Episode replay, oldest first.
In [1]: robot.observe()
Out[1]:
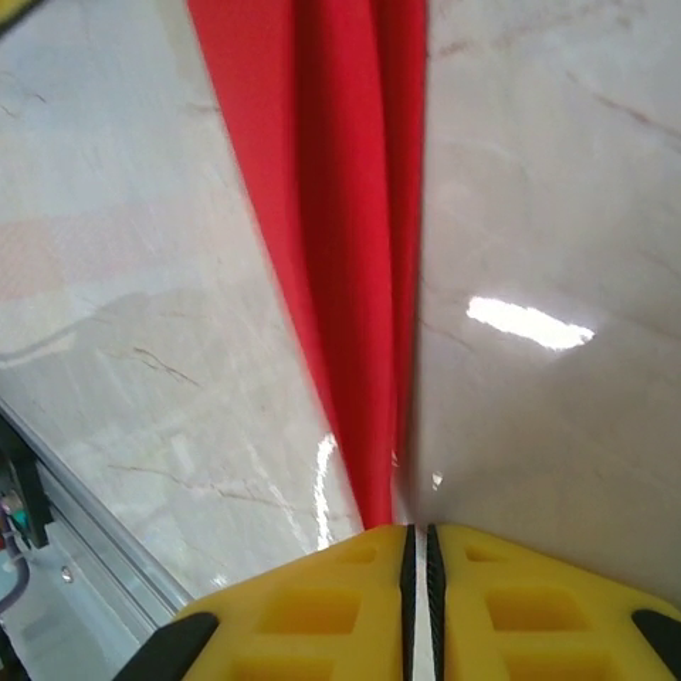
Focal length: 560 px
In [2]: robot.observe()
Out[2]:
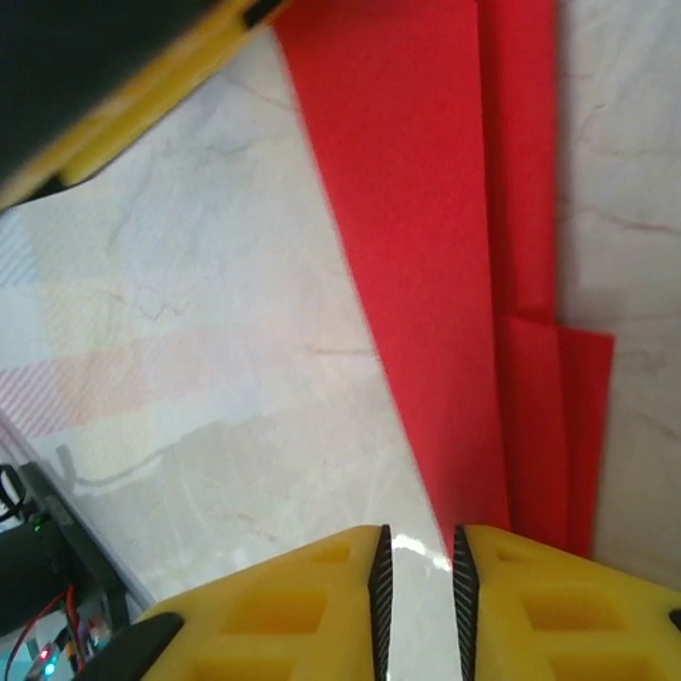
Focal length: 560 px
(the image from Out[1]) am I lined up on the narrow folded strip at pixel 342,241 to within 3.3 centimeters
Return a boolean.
false
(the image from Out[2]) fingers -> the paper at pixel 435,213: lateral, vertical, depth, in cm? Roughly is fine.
0 centimeters to the right, 5 centimeters up and 2 centimeters forward from the fingertips.
